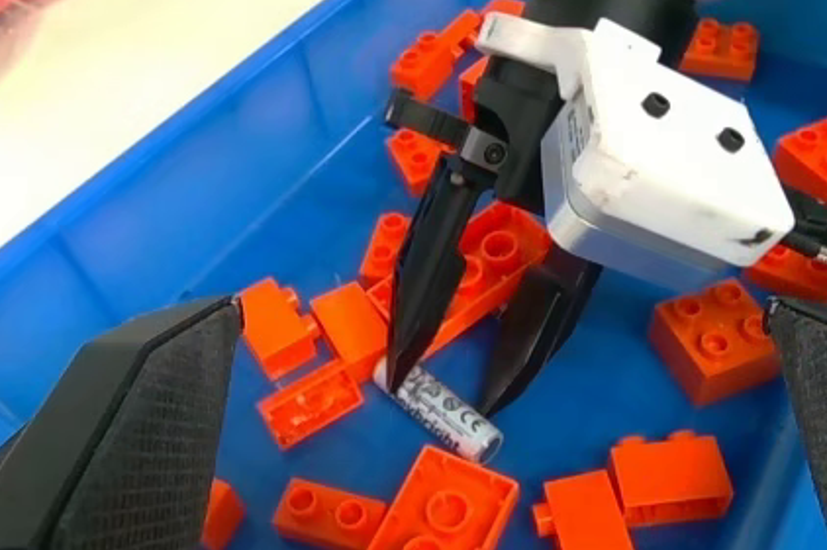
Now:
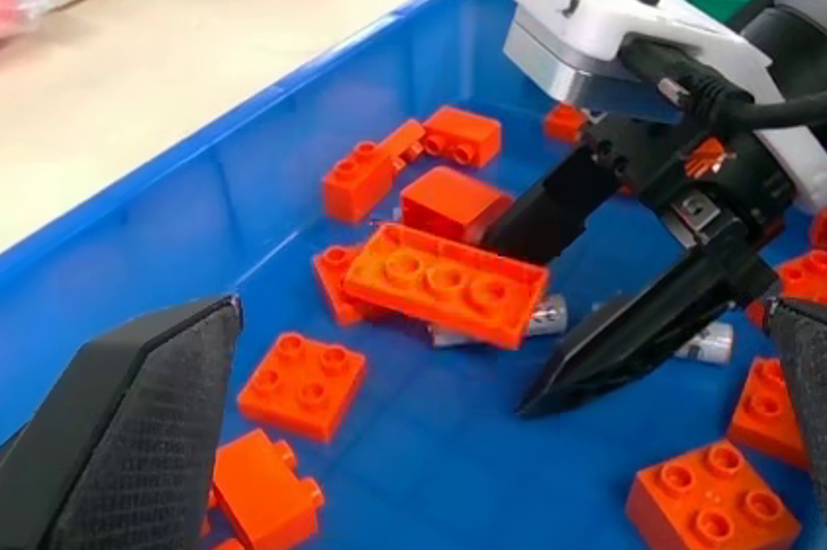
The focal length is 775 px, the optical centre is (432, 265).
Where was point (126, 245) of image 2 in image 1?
[233, 132]
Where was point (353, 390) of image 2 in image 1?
hidden
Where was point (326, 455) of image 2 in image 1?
hidden
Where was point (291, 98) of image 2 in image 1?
out of view
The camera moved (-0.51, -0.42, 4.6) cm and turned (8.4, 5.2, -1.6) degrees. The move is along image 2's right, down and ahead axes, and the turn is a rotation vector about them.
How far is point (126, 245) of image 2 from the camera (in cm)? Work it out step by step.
In image 1: (233, 132)
Lens distortion: small
Corrected for the turn = (233, 132) rotated by (-8.4, -5.2, 1.6) degrees = (162, 238)
Parallax in x = 162 − 126 = 36 px
Pixels from centre = 162 − 432 = -270 px
Depth = (focal length × move right − pixels from centre × move ahead) / parallax = (775 × (-0.51) − (-270) × 4.6) / 36 = (-395.25 − (-1242)) / 36 = 846.75 / 36 = 23.5 cm
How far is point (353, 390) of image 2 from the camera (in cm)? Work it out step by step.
In image 1: hidden, so can't triangulate
Depth by eye ≈ 23.6 cm
